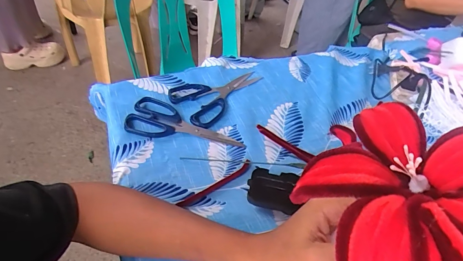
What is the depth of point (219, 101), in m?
0.542
